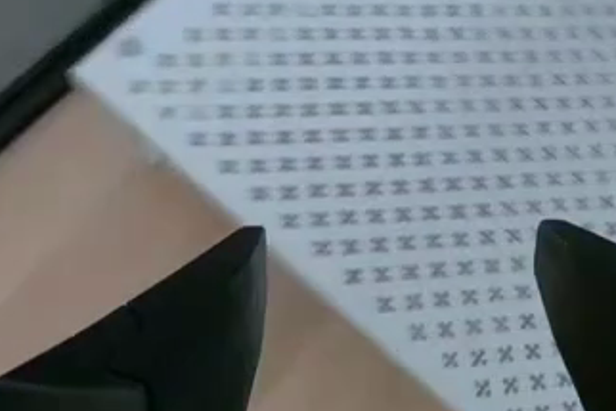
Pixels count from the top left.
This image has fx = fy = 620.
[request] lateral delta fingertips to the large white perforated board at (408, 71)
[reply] 1.9 centimetres right
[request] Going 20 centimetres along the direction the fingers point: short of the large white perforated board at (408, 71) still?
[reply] Nope
